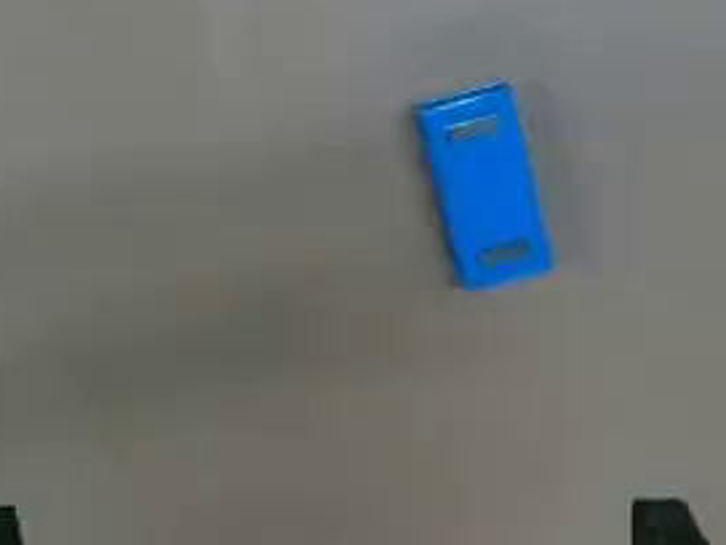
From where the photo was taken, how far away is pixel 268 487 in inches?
25.61

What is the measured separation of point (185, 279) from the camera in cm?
62.0

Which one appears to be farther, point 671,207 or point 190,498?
point 190,498

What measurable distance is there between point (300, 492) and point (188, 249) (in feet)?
0.538

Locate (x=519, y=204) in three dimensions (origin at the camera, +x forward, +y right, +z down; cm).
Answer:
(57.0, 8.7, -3.8)

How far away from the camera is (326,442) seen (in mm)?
641

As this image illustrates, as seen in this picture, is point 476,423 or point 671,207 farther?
point 476,423

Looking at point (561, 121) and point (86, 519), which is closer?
point (561, 121)

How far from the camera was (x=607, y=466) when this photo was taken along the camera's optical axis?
0.637 meters

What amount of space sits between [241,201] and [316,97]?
0.247 ft

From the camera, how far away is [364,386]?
632 millimetres

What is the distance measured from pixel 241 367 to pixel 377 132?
0.536 ft

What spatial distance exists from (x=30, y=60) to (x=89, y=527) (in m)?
0.288

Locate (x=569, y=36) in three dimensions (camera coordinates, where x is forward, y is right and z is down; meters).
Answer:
(0.574, 0.118, -0.134)

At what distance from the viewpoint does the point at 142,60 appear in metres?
0.589

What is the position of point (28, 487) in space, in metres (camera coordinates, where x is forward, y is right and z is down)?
(0.658, -0.205, 0.130)

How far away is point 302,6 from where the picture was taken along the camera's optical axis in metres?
0.577

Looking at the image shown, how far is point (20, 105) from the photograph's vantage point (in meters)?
0.599

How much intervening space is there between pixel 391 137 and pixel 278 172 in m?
0.068

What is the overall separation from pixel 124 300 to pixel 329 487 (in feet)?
0.551

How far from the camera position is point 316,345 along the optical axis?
2.056 feet
